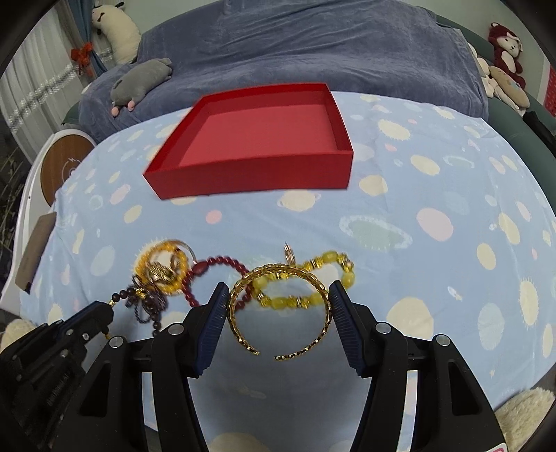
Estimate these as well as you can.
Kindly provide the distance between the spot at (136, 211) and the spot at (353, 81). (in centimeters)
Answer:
about 86.3 cm
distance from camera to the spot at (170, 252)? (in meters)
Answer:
about 0.206 m
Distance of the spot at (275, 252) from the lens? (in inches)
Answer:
about 7.6 in
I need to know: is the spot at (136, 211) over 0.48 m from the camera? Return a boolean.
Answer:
false
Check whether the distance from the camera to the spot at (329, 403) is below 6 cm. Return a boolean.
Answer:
false
